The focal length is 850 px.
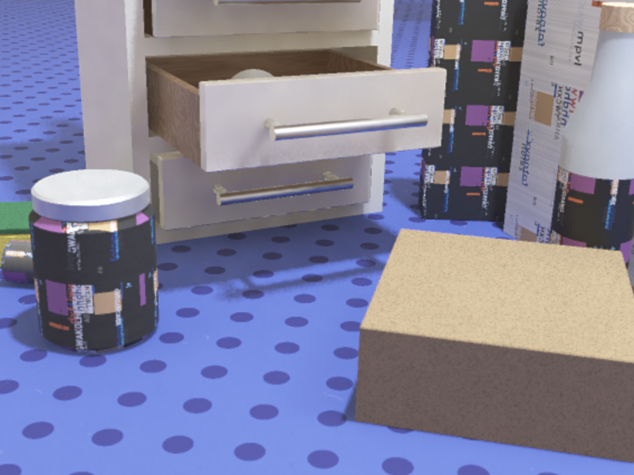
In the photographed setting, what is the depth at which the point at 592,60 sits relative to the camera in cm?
68.0

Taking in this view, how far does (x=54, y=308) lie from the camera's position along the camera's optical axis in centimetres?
56.5

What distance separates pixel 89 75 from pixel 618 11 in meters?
0.500

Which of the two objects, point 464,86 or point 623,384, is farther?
point 464,86

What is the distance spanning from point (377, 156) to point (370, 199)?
0.044 m

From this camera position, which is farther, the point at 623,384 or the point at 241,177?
the point at 241,177

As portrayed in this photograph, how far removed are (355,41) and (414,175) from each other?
0.798ft

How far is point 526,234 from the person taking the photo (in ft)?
2.585

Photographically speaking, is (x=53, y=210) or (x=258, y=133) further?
(x=258, y=133)

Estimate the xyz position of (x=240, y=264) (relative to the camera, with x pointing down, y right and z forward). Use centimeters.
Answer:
(2.3, -6.5, 72.9)

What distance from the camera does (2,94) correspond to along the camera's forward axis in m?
1.360

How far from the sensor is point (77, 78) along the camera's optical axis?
150.3 centimetres

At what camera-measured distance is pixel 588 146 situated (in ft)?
1.942

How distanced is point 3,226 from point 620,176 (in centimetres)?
48.0

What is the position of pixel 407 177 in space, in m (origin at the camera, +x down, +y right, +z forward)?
(-0.069, 0.105, 0.986)

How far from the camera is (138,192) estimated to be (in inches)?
22.11

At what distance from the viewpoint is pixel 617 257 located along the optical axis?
1.957 ft

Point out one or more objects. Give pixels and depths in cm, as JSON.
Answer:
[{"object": "bottle", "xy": [605, 143], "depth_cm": 58.6}, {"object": "jar", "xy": [94, 259], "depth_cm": 54.8}, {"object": "box", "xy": [506, 345], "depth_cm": 46.9}]
